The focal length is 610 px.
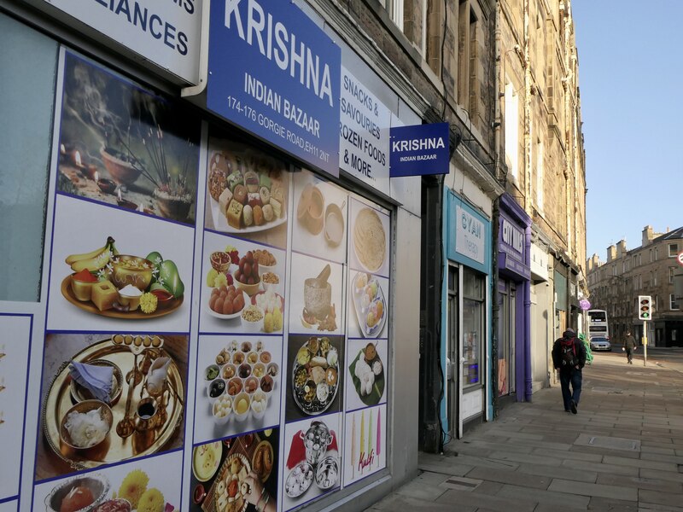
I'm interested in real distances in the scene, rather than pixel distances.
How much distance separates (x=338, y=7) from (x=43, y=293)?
12.2 ft

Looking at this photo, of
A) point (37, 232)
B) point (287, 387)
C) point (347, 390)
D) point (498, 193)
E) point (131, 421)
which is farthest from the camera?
point (498, 193)

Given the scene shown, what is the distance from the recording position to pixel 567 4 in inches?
1098

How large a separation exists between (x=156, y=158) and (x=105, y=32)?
738 mm

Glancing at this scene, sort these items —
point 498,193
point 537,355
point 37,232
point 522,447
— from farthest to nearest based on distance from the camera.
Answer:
point 537,355, point 498,193, point 522,447, point 37,232

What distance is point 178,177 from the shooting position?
3646 millimetres

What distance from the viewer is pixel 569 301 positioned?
24953 mm

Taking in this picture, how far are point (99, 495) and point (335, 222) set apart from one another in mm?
3202

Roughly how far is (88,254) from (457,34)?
8.98m

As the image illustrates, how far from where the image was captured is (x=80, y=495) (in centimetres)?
293

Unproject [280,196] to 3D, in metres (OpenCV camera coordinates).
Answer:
(-0.47, -0.46, 4.77)

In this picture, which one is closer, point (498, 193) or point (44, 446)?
point (44, 446)

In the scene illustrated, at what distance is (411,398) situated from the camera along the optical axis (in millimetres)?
7082

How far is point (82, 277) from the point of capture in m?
2.97

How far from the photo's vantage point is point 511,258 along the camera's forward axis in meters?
13.6

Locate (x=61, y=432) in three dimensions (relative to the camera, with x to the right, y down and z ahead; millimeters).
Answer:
(-1304, 820, 2859)

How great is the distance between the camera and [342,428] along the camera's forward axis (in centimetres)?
561

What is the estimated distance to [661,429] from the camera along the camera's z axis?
10.9 m

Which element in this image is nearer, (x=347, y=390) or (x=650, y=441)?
(x=347, y=390)

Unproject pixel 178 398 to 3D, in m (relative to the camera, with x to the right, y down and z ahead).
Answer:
(-0.96, 0.84, 3.62)

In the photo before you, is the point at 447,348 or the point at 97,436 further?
the point at 447,348

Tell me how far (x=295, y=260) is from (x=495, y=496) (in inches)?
132

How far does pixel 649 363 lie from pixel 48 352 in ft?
121
